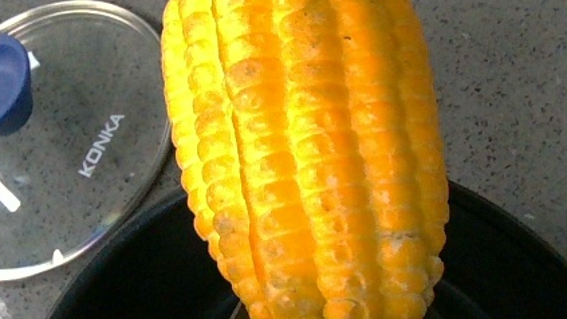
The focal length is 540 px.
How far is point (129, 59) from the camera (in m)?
0.303
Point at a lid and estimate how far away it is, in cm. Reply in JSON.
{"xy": [38, 144], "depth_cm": 29.3}
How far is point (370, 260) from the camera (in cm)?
7.4
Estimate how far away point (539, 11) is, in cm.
26.2
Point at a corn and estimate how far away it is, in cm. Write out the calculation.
Location: (300, 98)
Edge pixels: (196, 218), (445, 178)
Apparent size = sqrt((445 - 196)^2 + (218 - 178)^2) = 252 px
Actual size: about 3.9 cm
Depth = focal length * actual size / apparent size = 540 * 3.9 / 252 = 8.4 cm
